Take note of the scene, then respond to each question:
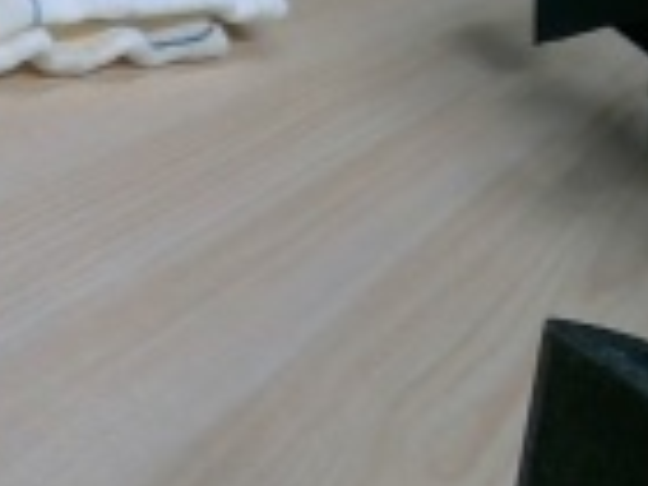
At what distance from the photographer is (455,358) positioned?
9.11 inches

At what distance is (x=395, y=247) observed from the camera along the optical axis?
250 millimetres

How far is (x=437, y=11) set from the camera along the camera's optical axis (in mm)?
371

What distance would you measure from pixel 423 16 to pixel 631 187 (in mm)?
88

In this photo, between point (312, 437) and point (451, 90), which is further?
point (451, 90)

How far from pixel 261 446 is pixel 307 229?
0.223ft

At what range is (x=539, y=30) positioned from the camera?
34.4 cm

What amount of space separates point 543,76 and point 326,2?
0.090m

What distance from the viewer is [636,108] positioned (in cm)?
40.0

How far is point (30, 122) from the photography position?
0.209 metres

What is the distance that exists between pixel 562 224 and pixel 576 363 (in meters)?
0.213

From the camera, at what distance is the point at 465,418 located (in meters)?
0.218

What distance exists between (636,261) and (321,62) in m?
0.106

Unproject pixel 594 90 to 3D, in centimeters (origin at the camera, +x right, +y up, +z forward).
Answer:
(9.2, 5.3, 39.2)

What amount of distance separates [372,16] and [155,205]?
6.01 inches

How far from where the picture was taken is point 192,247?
0.208m

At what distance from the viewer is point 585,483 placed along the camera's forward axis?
95mm

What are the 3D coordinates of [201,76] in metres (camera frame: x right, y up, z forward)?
(-0.032, 0.042, 0.259)

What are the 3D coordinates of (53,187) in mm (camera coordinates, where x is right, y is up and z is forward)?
(-54, 11, 198)
